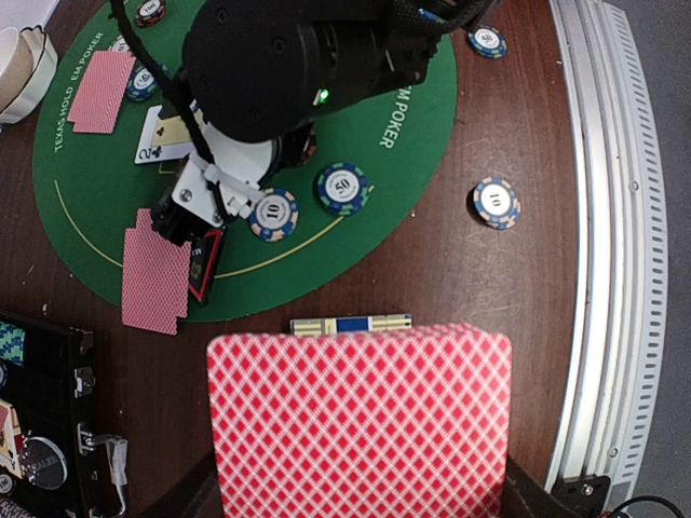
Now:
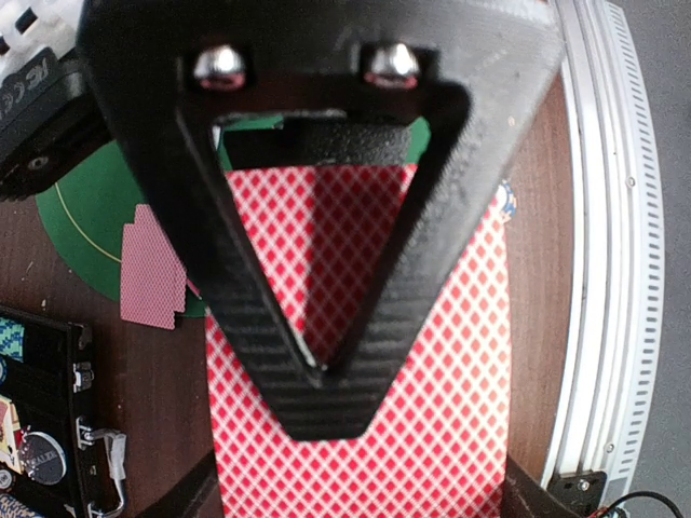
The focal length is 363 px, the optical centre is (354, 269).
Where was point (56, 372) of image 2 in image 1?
[57, 377]
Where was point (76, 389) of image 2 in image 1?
[77, 394]
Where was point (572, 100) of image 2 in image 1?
[576, 104]
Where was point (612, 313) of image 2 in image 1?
[616, 317]
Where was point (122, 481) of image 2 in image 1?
[124, 487]
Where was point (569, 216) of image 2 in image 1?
[573, 220]
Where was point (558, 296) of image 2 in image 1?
[562, 301]
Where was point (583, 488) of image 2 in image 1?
[587, 493]
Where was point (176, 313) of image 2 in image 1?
[178, 318]
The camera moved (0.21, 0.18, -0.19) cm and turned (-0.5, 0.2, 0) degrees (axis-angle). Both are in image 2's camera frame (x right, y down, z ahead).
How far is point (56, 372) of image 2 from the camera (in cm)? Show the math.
In image 1: (57, 377)
Lens distortion: too large to triangulate
Depth by eye ≈ 25.1 cm
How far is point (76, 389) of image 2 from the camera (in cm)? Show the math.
In image 1: (77, 394)
Lens distortion: too large to triangulate
Depth by eye ≈ 24.4 cm
